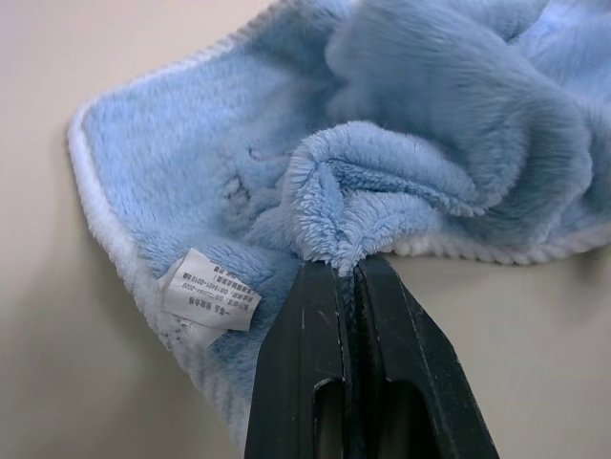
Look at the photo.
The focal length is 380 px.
The depth at the point at 154,284 is 101 mm.
The small white tag at pixel 210,298 is at a depth of 94 mm.
Seen from the camera, the point at 443,159 lies at a depth of 96 mm.
As the crow flies, the point at 501,133 to the small white tag at pixel 210,298 is 81 mm.
In camera coordinates, the point at 501,133 has a depth of 88 mm.
The point at 444,262 lies at roughly 110 mm from the camera.
In this photo, of the point at 66,144 and the point at 59,281, the more distant one is the point at 66,144.
